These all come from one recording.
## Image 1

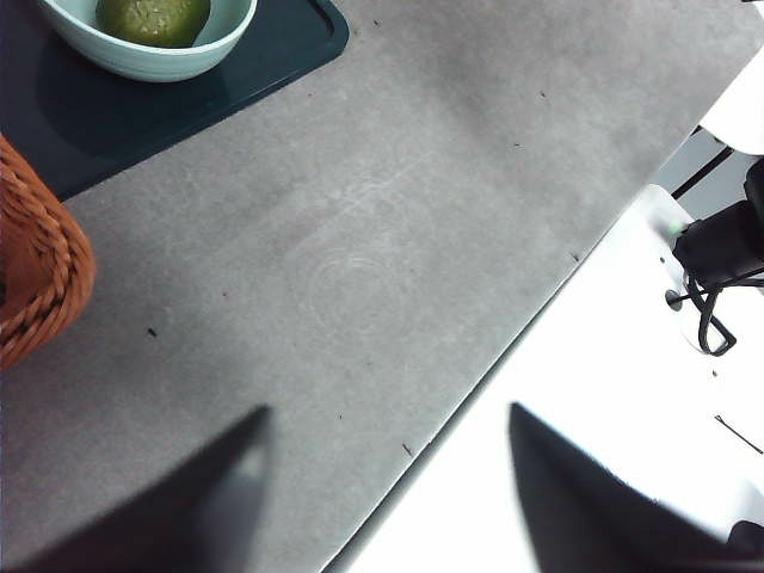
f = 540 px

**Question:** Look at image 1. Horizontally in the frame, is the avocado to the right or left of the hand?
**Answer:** left

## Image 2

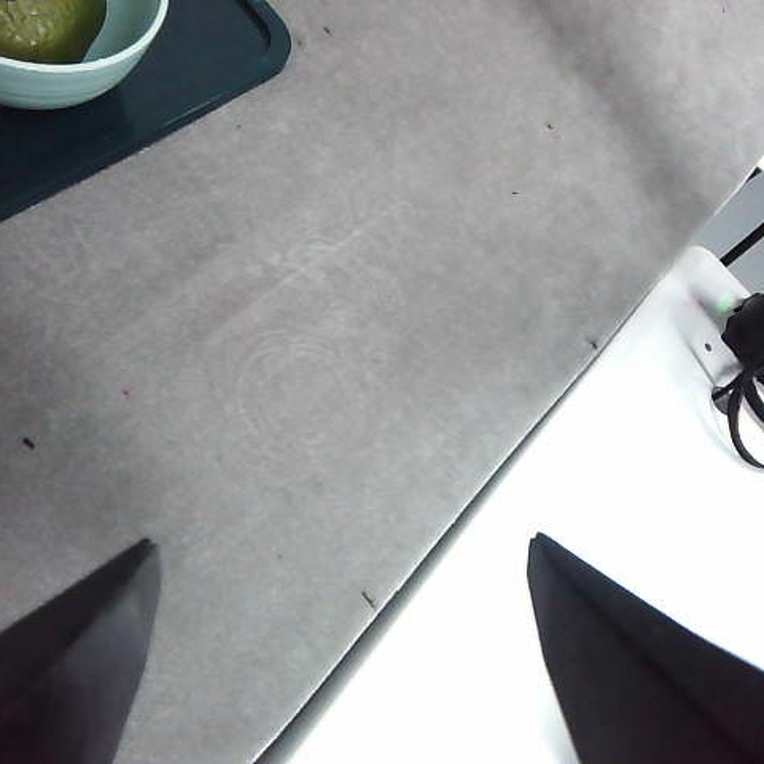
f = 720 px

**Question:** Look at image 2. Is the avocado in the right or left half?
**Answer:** left

